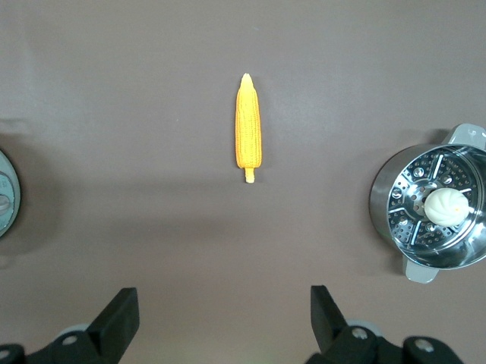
- Which way is the corn from the fingertips, left or right, and how far? Report lengths in millimetres.
- right by 19 millimeters
- How far forward, along the gripper's axis, is the corn from the tips of the jaws? Report lengths in millimetres.
- 401 millimeters
